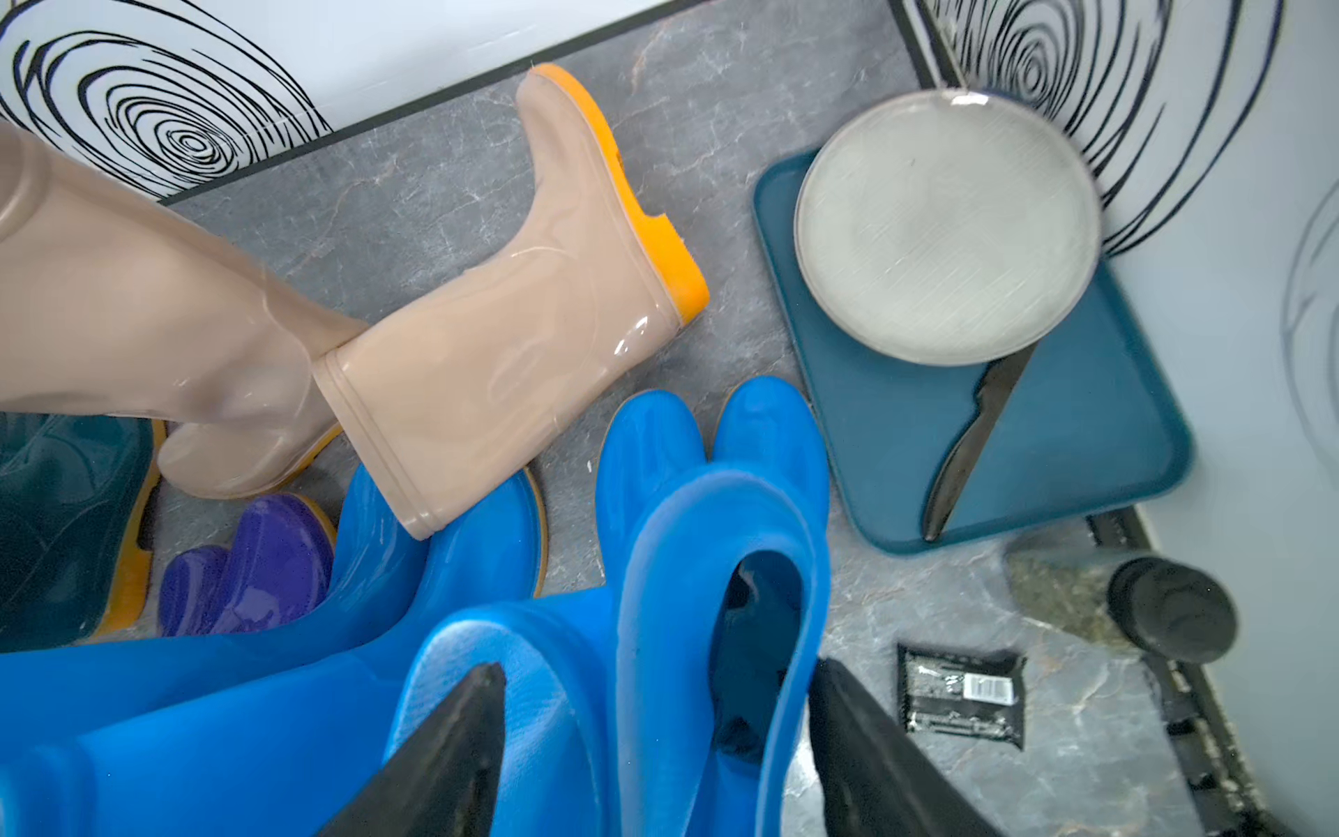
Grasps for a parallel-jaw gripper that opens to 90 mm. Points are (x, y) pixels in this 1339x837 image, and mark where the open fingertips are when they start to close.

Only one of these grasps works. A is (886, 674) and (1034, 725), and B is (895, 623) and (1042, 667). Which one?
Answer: A

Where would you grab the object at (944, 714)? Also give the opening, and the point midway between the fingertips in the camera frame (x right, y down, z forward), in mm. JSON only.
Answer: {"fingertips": [[959, 638], [959, 755]], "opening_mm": 67, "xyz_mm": [202, 172, 309]}

